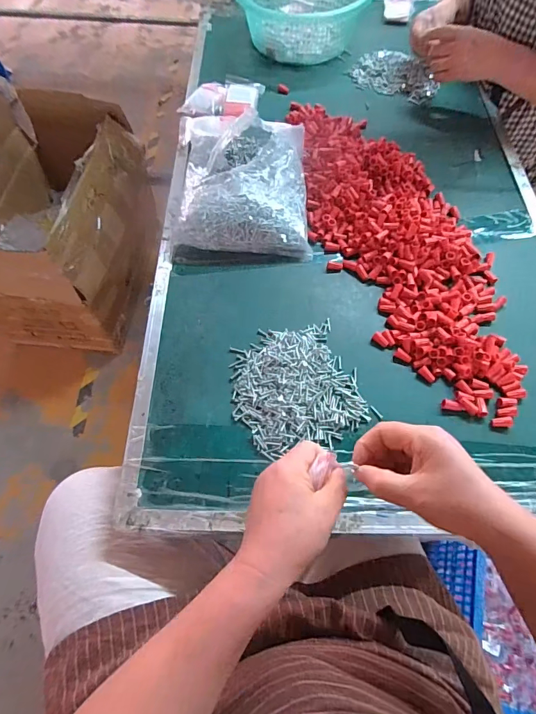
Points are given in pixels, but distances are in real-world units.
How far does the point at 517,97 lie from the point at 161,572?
99.3cm

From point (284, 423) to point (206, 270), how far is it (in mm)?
267

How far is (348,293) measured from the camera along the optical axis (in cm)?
57.7

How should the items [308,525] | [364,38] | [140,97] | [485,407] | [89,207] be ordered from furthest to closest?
[140,97], [89,207], [364,38], [485,407], [308,525]

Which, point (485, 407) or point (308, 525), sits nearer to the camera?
point (308, 525)

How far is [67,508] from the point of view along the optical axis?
48.4cm

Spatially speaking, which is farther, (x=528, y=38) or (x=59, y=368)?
(x=59, y=368)

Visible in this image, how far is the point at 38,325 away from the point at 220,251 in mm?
940

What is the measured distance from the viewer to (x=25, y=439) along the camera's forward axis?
1304 mm

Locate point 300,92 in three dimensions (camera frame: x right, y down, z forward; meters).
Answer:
(0.065, -0.533, 0.806)

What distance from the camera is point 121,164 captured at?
1239mm

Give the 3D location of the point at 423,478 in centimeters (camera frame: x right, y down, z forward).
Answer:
(11.9, 9.3, 30.6)

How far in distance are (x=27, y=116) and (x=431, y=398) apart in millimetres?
1551

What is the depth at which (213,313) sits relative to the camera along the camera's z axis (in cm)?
55.7

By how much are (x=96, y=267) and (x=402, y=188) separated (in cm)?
84.2

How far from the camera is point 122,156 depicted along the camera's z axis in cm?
123.7

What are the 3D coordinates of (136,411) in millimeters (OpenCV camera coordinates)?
(-160, 66, 488)

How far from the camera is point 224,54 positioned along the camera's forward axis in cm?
85.0

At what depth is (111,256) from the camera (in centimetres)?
118.8

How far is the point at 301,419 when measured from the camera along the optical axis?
477 millimetres

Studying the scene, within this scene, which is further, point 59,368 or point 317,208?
point 59,368

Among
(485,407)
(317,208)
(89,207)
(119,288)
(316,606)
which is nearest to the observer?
(316,606)

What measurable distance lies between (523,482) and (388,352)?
0.698 ft
